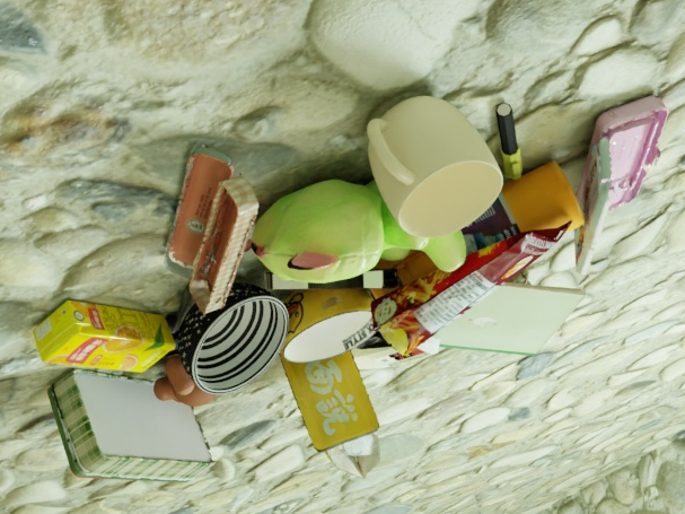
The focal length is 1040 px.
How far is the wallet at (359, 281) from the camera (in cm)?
105.2
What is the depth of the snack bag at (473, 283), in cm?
103.2
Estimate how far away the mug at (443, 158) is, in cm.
88.0
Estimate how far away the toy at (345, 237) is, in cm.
95.6
